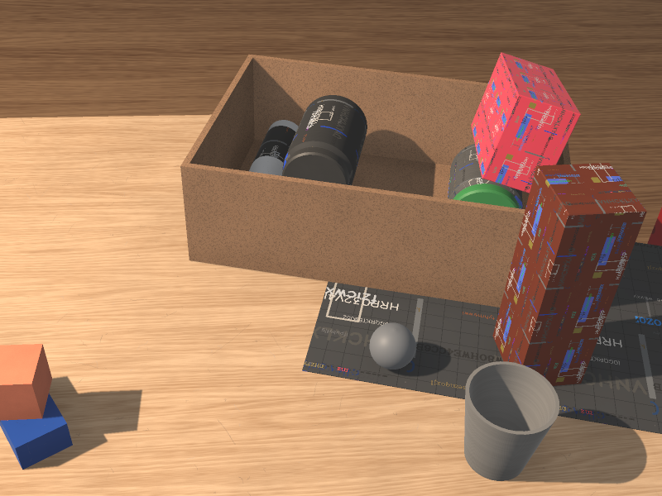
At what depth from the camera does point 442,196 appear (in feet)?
3.03

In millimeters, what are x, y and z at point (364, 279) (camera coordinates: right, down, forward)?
(35, 32, 786)

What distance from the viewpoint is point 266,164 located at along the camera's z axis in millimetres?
878

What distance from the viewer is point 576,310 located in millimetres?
637

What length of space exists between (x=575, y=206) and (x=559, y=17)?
3070 mm

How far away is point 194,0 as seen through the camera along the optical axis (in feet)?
10.90

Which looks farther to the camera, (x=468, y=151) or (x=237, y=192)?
(x=468, y=151)

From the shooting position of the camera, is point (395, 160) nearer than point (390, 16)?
Yes

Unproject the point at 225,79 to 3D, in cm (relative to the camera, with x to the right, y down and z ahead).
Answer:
(-38.3, -61.2, 275.6)

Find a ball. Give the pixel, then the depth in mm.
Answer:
[392,345], 678 mm

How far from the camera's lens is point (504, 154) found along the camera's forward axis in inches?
29.22

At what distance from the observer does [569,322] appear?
645 millimetres

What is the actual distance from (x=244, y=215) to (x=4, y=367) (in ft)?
0.88

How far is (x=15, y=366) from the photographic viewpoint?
0.60m

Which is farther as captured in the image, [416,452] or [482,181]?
[482,181]

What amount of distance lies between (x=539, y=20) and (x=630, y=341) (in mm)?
2870

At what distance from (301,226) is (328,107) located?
0.599 feet

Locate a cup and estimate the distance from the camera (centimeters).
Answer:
(508, 408), 63.8 centimeters

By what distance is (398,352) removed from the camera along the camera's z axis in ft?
2.23
